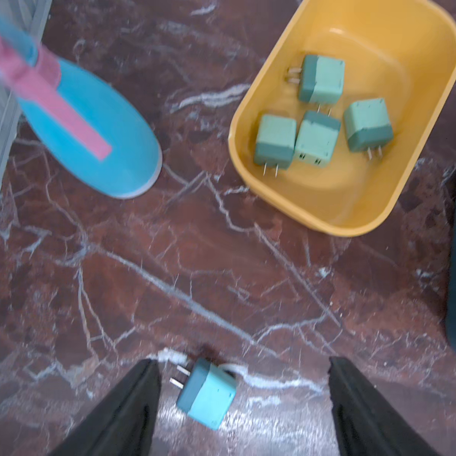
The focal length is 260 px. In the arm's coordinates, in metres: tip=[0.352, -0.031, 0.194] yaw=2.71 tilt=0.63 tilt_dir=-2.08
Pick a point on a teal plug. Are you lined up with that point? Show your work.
Teal plug: pixel (210, 387)
Spot straight below the gripper: (233, 305)
Gap right in the picture ≈ -0.022 m
Gap up in the picture ≈ -0.066 m
Picture right, in the arm's axes = (cos(yaw), sin(yaw)) = (cos(2.71), sin(2.71)) = (-0.908, 0.418)
Picture up, in the arm's axes = (-sin(yaw), cos(yaw)) = (-0.418, -0.908)
Move = gap right × picture right + gap up × picture up = -0.022 × (-0.908, 0.418) + (-0.066) × (-0.418, -0.908) = (0.048, 0.051) m
Target = tip + move = (0.352, -0.031) + (0.048, 0.051) = (0.400, 0.020) m
Length of the move = √(0.048² + 0.051²) = 0.070 m
Lined up (within 0.02 m)? 0.070 ≥ 0.02, so no
